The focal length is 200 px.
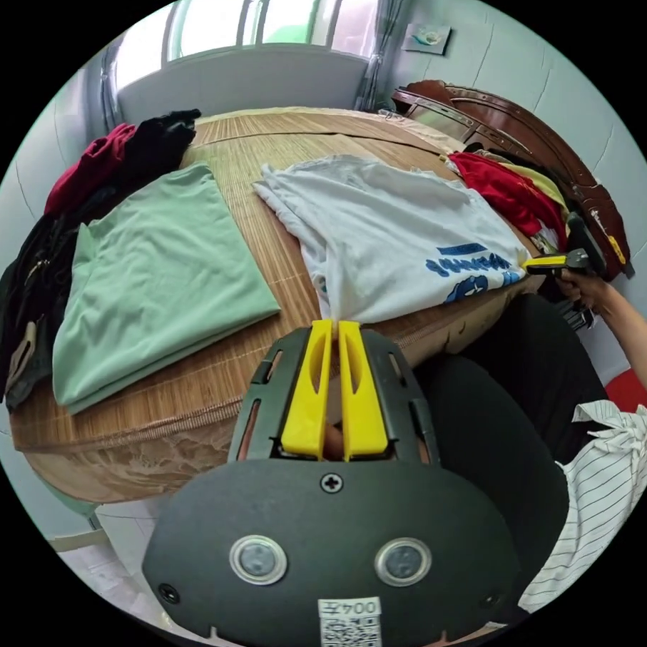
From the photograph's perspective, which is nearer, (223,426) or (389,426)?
(389,426)

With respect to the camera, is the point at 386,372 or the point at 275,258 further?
the point at 275,258

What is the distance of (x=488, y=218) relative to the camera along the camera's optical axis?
1.379 feet

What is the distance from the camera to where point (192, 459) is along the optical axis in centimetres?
18.1

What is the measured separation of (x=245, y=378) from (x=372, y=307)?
0.526 feet

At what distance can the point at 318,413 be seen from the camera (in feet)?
0.233

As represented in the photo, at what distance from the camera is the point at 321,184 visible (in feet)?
1.113

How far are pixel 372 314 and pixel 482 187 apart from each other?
846 mm

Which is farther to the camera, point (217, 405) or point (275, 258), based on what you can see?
point (275, 258)

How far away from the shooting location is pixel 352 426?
0.066m

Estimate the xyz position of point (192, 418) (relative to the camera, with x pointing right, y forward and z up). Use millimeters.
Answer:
(-133, 167, -95)

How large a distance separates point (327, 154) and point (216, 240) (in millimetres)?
490

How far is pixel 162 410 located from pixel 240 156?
2.131 feet

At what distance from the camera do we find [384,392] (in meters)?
0.077

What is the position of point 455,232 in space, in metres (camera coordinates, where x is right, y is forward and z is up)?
(0.275, 0.344, 0.193)

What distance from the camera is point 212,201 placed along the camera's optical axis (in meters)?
0.307

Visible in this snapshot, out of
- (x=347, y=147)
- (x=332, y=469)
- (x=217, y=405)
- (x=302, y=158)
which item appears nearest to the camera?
(x=332, y=469)

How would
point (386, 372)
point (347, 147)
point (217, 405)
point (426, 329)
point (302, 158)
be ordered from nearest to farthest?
point (386, 372), point (217, 405), point (426, 329), point (302, 158), point (347, 147)

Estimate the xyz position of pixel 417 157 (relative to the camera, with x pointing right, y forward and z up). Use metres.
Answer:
(0.416, 0.665, 0.754)

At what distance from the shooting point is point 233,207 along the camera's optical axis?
320 mm

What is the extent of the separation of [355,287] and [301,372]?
0.166 m

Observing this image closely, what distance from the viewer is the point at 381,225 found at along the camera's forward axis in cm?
31.4

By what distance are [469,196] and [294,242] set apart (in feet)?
1.954
